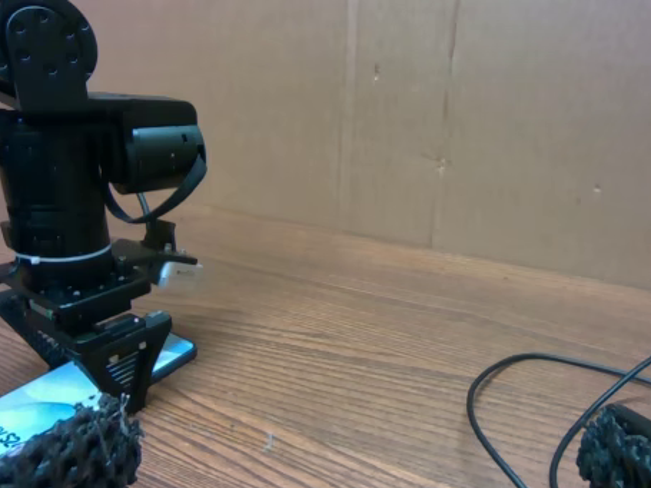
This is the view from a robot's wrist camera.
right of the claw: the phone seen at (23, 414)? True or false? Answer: false
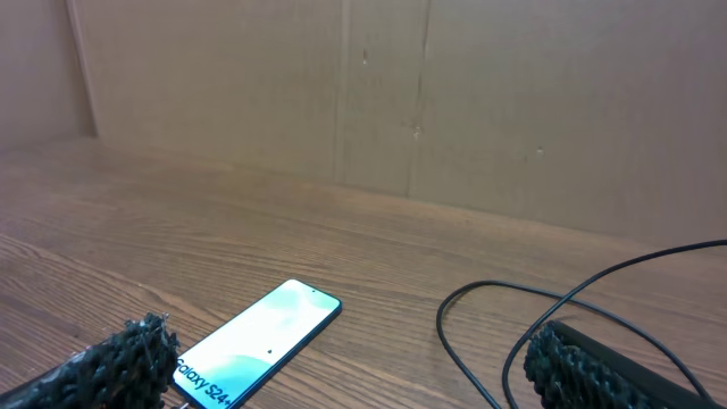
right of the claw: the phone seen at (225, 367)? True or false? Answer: false
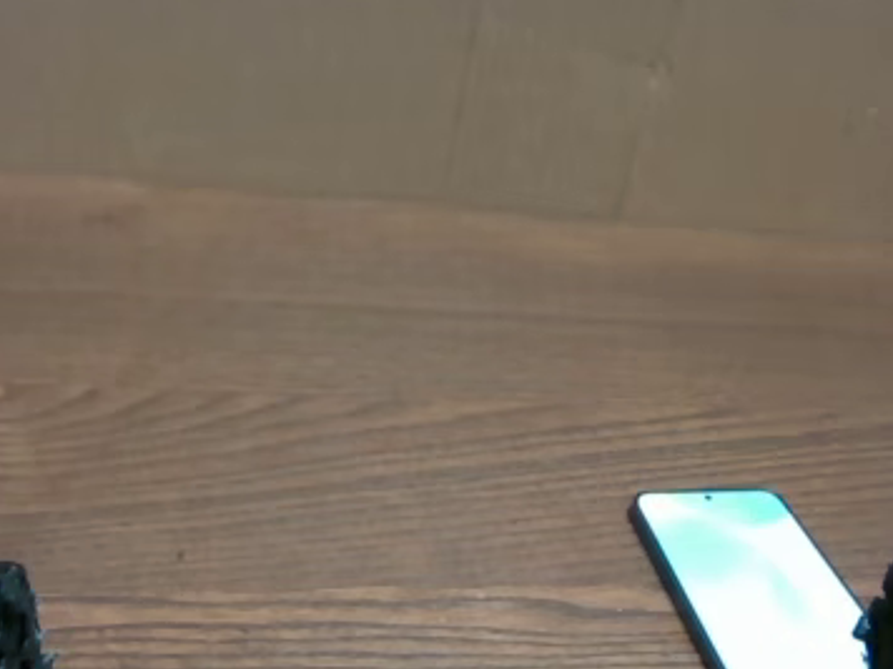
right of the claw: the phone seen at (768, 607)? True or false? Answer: true
